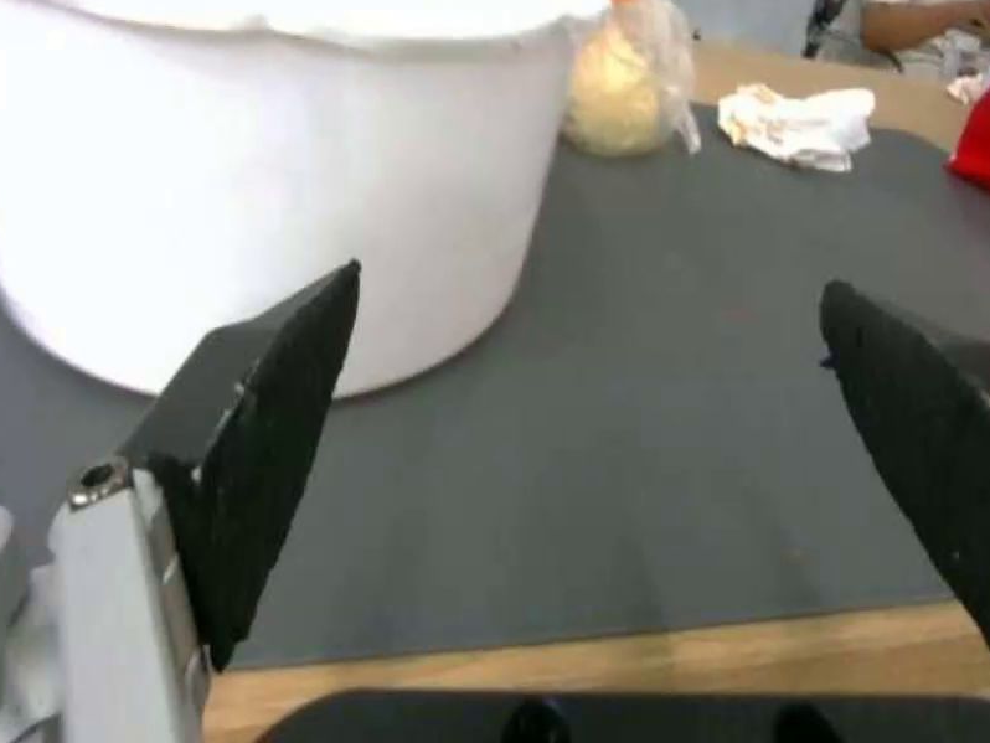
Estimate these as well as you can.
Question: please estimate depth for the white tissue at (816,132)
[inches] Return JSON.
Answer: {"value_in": 16.2}

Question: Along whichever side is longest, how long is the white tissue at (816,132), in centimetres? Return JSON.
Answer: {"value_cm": 10.1}

